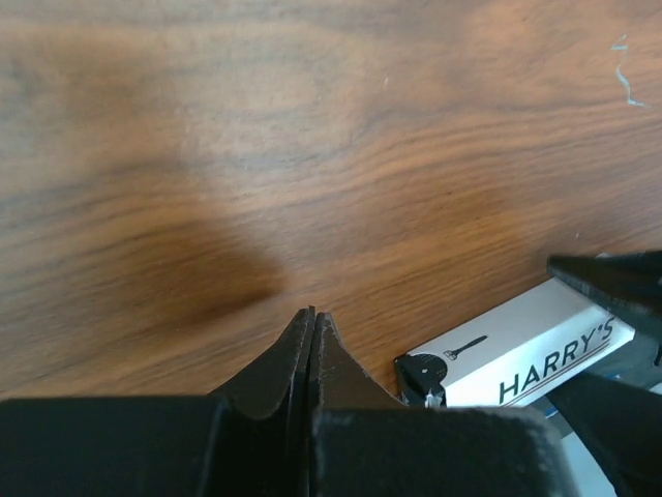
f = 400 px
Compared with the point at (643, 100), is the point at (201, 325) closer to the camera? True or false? True.
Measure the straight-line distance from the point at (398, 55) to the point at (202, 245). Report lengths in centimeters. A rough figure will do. 10
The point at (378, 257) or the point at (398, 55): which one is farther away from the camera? point at (378, 257)
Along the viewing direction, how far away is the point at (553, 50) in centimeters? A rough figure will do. 18
